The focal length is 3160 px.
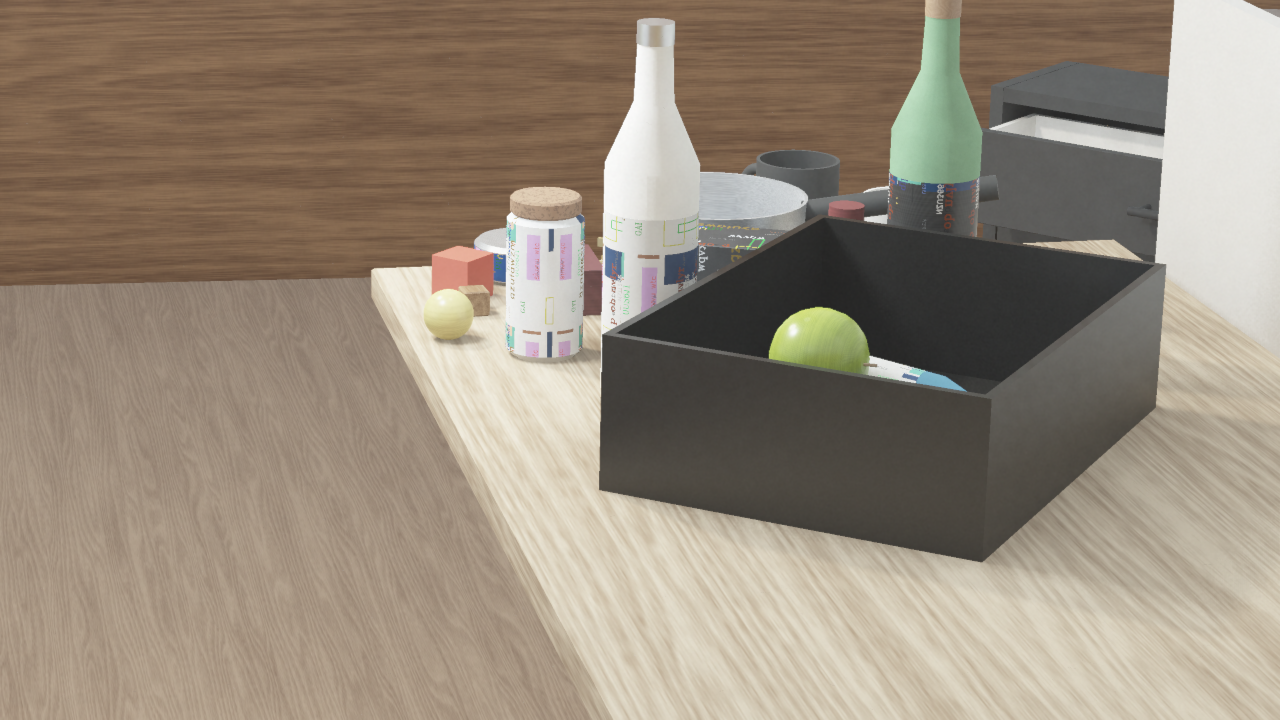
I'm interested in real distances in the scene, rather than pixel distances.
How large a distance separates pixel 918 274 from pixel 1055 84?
4.709 ft

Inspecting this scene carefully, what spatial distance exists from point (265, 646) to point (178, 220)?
168.8 cm

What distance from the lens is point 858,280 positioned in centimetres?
263.0

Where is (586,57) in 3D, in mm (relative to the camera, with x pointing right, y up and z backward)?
(-94, 532, -5559)

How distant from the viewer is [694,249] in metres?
2.520

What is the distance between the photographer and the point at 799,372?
2231mm

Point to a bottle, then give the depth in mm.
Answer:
[649,190], 2482 mm

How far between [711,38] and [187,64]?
3.012 feet

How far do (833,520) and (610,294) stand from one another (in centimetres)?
35.9

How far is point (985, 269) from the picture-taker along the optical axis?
8.452ft

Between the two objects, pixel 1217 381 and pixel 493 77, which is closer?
pixel 1217 381

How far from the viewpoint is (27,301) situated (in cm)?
542.3

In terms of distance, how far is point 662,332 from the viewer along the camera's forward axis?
237.2 cm

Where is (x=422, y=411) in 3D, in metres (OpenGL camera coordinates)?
(-0.337, -0.080, -4.901)

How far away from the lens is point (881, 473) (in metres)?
2.223

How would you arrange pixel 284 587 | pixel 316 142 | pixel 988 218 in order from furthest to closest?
pixel 316 142, pixel 284 587, pixel 988 218

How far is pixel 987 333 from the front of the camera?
8.498 feet

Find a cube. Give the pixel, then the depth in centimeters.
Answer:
[477, 299], 274.5 centimeters

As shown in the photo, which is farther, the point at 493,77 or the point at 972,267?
the point at 493,77
